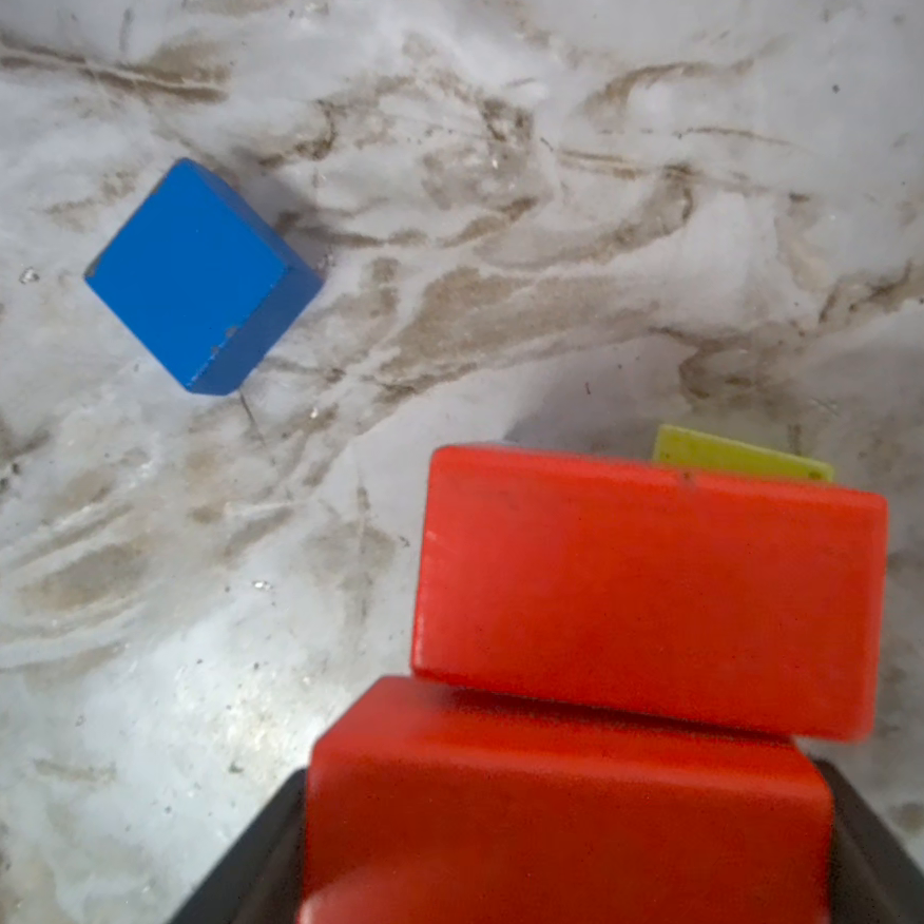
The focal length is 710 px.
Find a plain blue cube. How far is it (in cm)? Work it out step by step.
Position in the image: (207, 285)
Opposite edges: (146, 346), (258, 215)
Apparent span = √((258 − 146)² + (346 − 215)²) = 172 px
Physical span ≈ 3.1 cm
Depth = focal length × physical span ÷ apparent span = 710 × 3.1 ÷ 172 = 12.8 cm
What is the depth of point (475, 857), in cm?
8.1
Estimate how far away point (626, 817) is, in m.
0.08
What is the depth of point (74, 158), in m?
0.15
